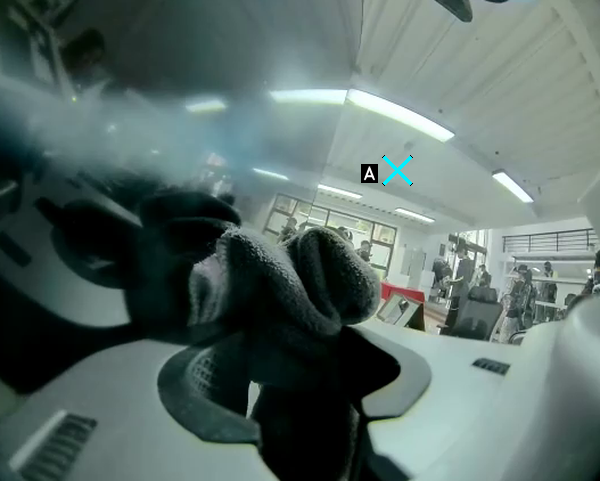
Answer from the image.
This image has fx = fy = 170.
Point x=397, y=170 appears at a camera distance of three hundred five centimetres.
